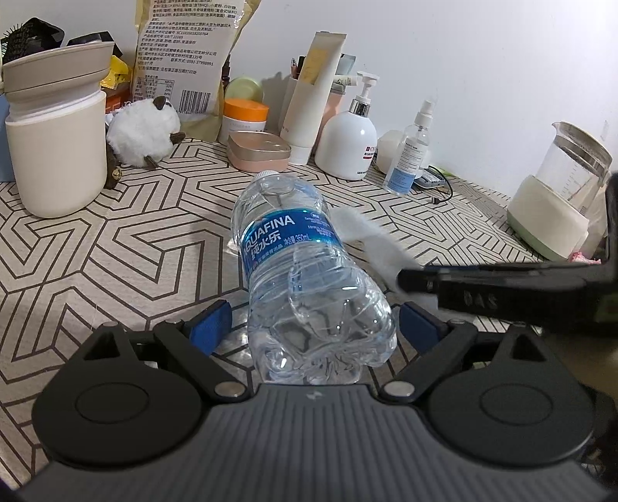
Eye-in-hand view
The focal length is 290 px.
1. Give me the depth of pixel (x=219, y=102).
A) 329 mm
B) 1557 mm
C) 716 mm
A
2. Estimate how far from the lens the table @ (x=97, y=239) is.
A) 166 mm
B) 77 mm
A
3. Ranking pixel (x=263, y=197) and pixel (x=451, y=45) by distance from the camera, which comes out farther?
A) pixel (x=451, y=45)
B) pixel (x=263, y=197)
A
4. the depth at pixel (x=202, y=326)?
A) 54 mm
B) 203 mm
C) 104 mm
C
